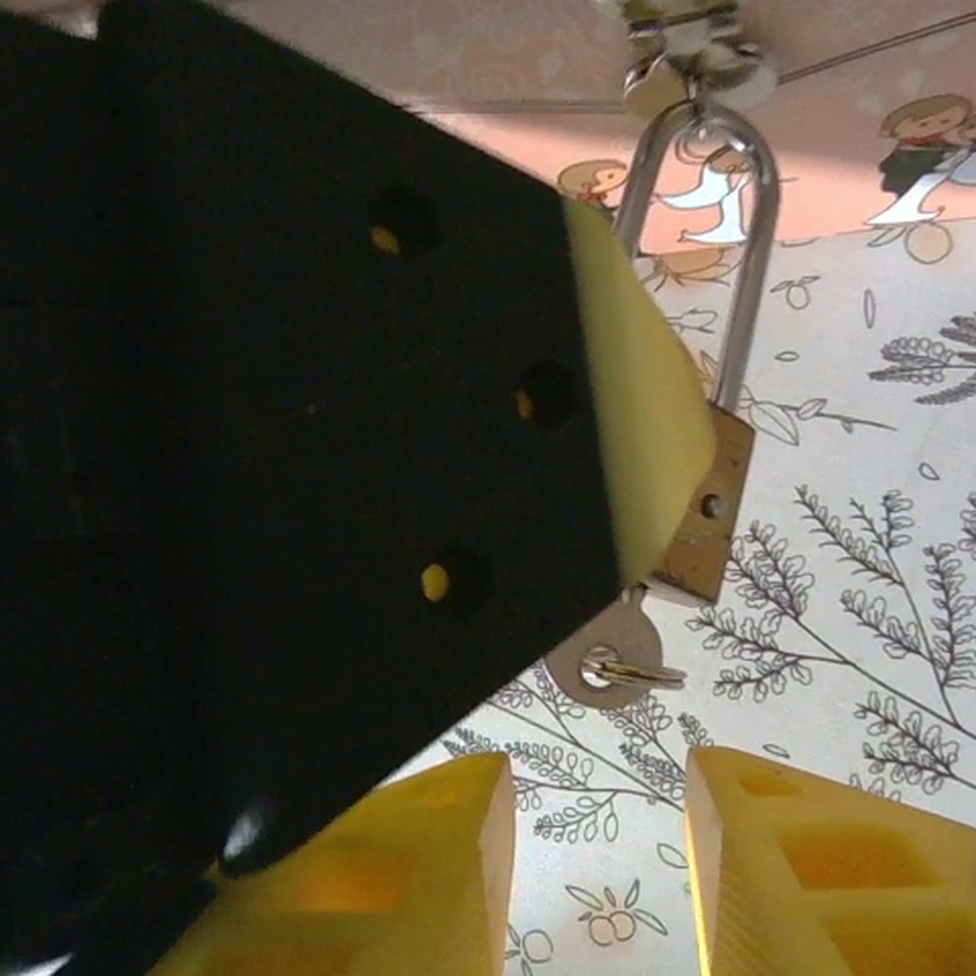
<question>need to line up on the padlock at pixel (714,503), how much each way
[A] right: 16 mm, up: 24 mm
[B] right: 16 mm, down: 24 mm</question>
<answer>[A]</answer>
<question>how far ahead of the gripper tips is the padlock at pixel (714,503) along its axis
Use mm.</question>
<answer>27 mm</answer>
